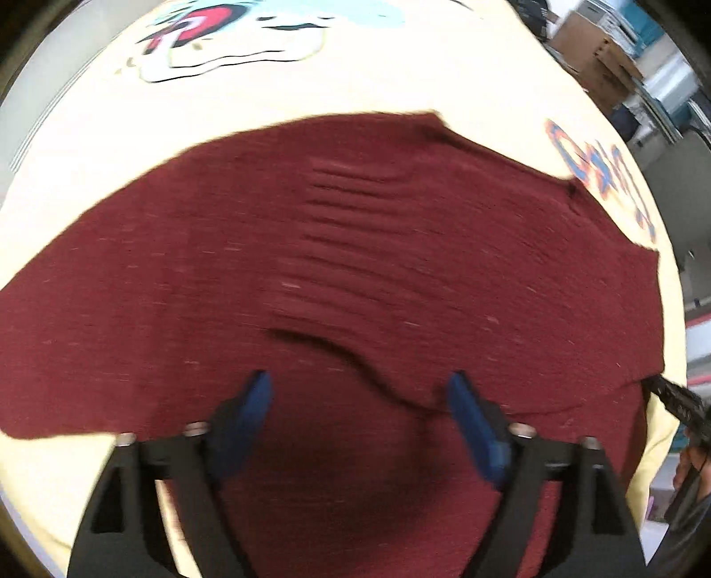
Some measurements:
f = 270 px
Query: Depth to point column 304, row 481, please. I need it in mm. Roughly is fine.
Result: 105
Query: Give an estimate of the distance between point column 581, row 269 and point column 222, row 375. I need it in mm. Roughly is fine.
Result: 232
Query: Range to point column 348, row 142, in mm? Roughly is fine.
Result: 135
